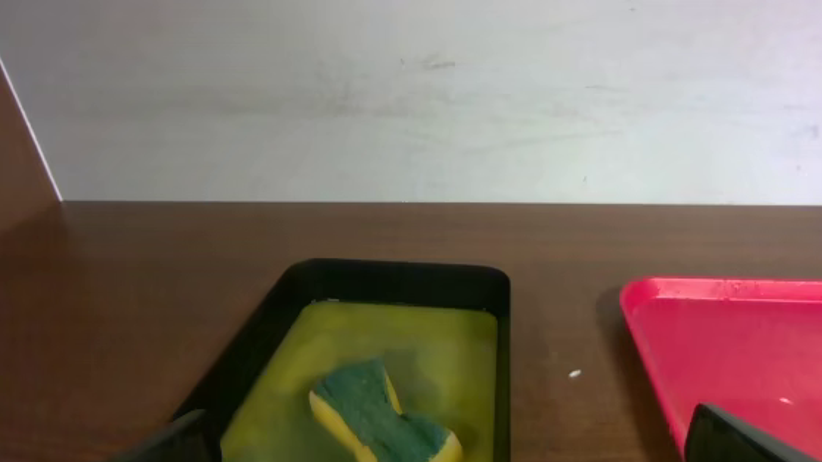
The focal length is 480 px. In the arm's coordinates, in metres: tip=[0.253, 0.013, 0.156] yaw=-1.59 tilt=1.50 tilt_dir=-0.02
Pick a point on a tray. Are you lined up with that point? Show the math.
Tray: pixel (796, 352)
Going straight down, the gripper lands: below the picture
Error right in the picture ≈ 0.265 m
Error up in the picture ≈ 0.220 m
Picture right, in the arm's axes = (cos(yaw), sin(yaw)) = (cos(-1.59), sin(-1.59)) = (-0.019, -1.000)
Picture up, in the arm's axes = (-sin(yaw), cos(yaw)) = (1.000, -0.019)
Move = error right × picture right + error up × picture up = 0.265 × (-0.019, -1.000) + 0.220 × (1.000, -0.019) = (0.215, -0.269) m
New position = tip + move = (0.253, 0.013) + (0.215, -0.269) = (0.468, -0.256) m
Length of the move = √(0.215² + (-0.269)²) = 0.344 m
Lined up (within 0.02 m)? 0.344 ≥ 0.02, so no
